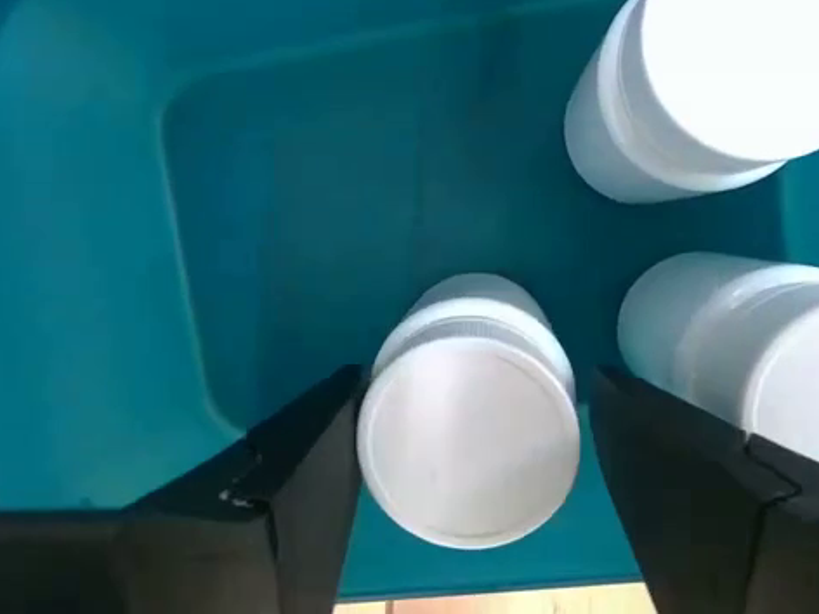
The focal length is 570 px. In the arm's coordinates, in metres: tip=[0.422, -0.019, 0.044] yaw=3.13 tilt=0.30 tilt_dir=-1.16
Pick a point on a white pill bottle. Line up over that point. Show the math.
White pill bottle: at (467, 431)
Spot straight below the gripper: (491, 395)
Gap right in the picture ≈ -0.003 m
Gap up in the picture ≈ 0.000 m
Picture right, in the arm's axes = (cos(yaw), sin(yaw)) = (cos(3.13), sin(3.13)) = (-1.000, 0.012)
Picture up, in the arm's axes = (-sin(yaw), cos(yaw)) = (-0.012, -1.000)
Move = gap right × picture right + gap up × picture up = -0.003 × (-1.000, 0.012) + 0.000 × (-0.012, -1.000) = (0.003, 0.000) m
Goal = tip + move = (0.422, -0.019) + (0.003, 0.000) = (0.425, -0.019) m
Length of the move = √(0.003² + 0.000²) = 0.003 m
Already lined up (within 0.02 m)? 0.003 < 0.02, so yes
